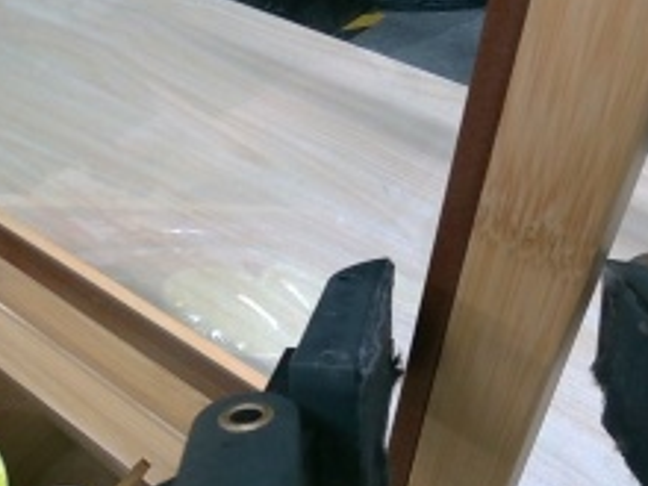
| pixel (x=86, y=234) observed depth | 0.33 m. |
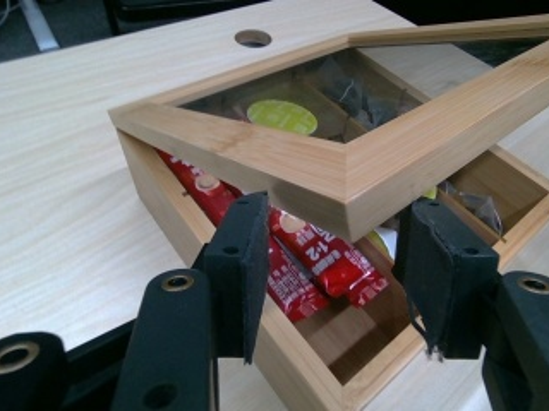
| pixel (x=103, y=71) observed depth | 0.43 m. |
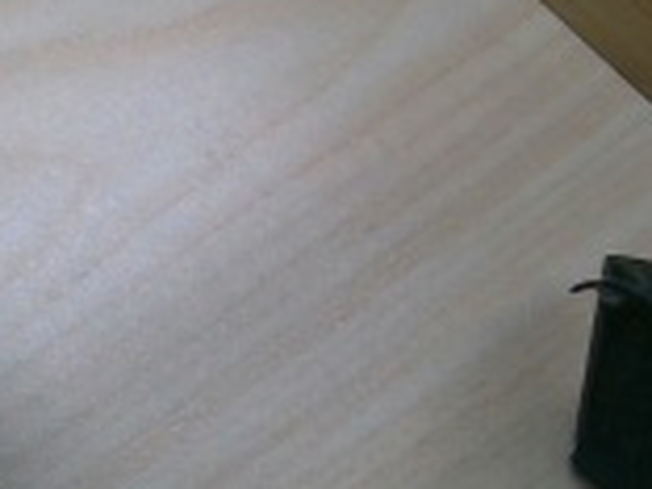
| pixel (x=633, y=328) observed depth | 0.09 m. |
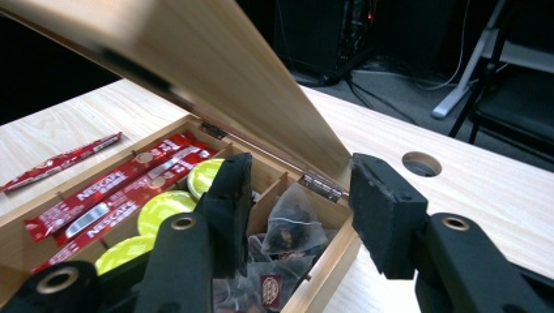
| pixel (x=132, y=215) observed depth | 0.23 m. |
